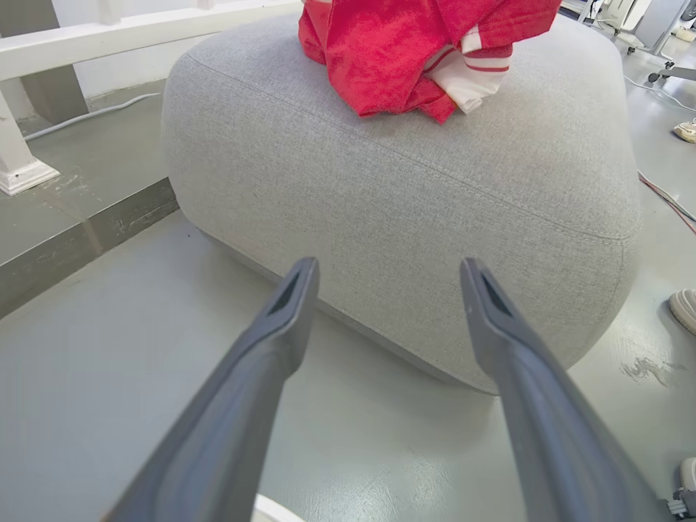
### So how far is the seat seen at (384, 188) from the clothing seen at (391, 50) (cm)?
~11.6 cm

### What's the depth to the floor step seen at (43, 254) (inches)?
~19.6 in

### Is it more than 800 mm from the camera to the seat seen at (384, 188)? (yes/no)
No

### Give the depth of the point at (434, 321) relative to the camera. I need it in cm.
~36.1 cm

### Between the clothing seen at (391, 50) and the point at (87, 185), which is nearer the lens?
The clothing seen at (391, 50)

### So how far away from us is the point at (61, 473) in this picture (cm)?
~38.1 cm

